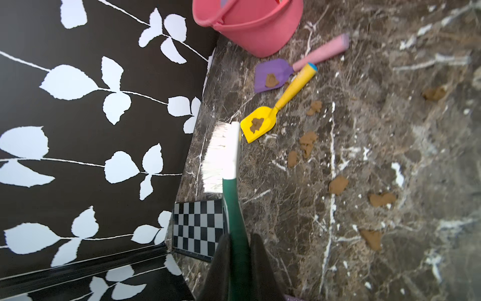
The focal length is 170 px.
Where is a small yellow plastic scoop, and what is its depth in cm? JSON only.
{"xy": [258, 123], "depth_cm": 40.4}
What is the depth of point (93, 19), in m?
0.43
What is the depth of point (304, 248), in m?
0.30
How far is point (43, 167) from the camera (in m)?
0.42
